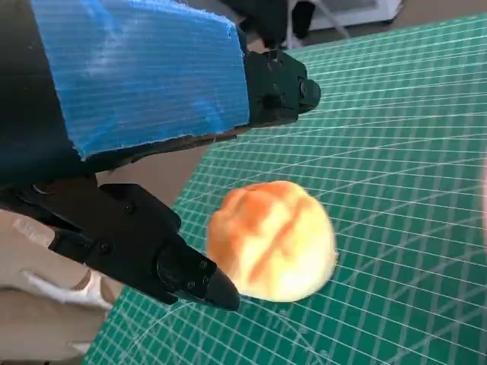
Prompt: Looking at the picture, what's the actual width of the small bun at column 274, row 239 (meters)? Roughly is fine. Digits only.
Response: 0.07

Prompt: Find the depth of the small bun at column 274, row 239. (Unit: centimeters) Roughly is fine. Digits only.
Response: 16

